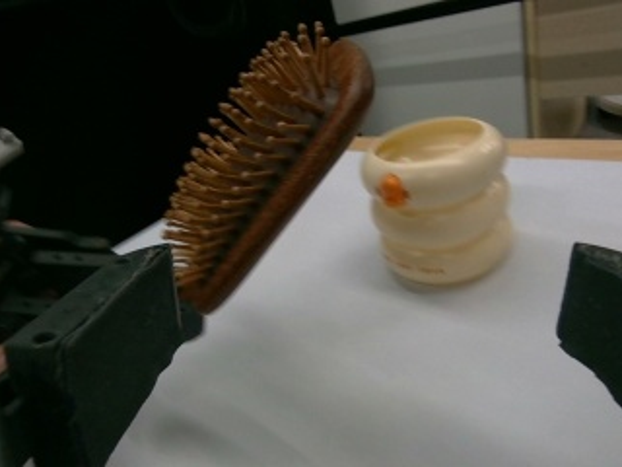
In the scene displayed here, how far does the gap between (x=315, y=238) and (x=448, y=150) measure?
16.5cm

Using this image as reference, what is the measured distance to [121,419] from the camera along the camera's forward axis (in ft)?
0.241

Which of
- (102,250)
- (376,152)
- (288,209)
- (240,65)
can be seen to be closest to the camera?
(288,209)

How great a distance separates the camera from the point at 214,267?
0.176 m

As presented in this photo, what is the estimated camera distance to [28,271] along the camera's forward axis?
0.728 ft

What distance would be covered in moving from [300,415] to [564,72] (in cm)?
143.0

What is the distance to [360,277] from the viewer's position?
34.8 cm

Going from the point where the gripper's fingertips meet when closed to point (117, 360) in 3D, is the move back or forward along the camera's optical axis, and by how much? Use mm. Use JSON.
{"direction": "back", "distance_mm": 40}

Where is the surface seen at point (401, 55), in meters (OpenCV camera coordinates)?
(0.340, -0.667, 1.563)

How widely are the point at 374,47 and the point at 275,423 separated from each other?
1.624 m

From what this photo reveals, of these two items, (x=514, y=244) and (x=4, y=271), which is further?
(x=514, y=244)

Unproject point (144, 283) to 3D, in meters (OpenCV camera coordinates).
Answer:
(-0.031, 0.009, 0.080)

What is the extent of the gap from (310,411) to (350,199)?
0.269 m

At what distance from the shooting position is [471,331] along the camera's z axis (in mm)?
265

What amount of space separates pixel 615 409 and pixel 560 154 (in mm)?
342

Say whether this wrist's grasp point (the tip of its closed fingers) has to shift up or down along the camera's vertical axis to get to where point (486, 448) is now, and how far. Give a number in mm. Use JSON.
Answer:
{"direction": "down", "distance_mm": 98}

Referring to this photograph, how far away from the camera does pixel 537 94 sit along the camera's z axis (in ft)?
4.427

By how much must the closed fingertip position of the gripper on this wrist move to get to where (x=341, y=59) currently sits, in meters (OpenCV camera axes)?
(-0.003, -0.072, 0.047)

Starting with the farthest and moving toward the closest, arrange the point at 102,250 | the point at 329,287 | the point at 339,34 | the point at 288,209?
the point at 339,34 > the point at 329,287 > the point at 102,250 > the point at 288,209

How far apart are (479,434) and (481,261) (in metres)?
0.123

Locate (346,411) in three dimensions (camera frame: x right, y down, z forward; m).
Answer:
(0.021, 0.103, 0.244)

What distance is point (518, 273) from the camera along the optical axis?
0.967ft

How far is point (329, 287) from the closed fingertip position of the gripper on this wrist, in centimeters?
24.0

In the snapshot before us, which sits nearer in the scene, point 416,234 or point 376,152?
point 416,234

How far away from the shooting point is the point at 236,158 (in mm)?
172

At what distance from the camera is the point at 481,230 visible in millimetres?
284

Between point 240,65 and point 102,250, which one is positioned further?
point 240,65
